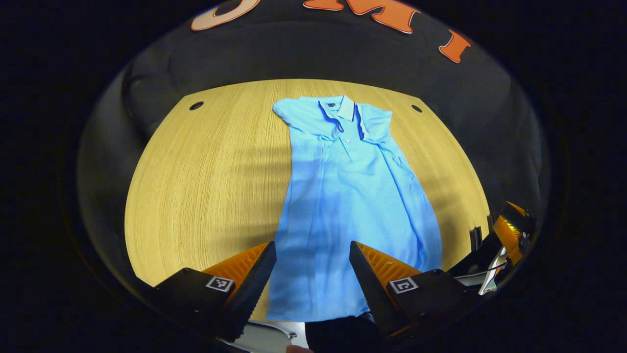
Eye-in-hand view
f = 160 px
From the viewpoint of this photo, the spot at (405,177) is 30.1 centimeters away.
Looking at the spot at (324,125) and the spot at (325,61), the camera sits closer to the spot at (324,125).
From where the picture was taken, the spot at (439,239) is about 23.0 centimeters away.
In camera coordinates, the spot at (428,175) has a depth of 32.2 centimeters.
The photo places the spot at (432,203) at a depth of 28.3 centimeters.
